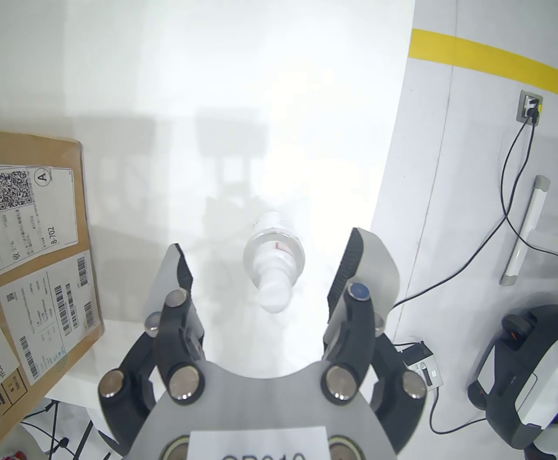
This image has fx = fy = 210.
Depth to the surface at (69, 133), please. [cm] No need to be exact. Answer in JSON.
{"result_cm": 19}

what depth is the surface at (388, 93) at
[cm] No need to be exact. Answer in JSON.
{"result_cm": 18}

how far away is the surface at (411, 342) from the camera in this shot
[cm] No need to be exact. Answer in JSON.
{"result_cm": 96}

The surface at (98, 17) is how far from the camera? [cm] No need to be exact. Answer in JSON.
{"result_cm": 17}

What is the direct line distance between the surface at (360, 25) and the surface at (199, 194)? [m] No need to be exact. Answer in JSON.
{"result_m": 0.21}

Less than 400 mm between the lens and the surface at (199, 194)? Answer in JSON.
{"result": true}

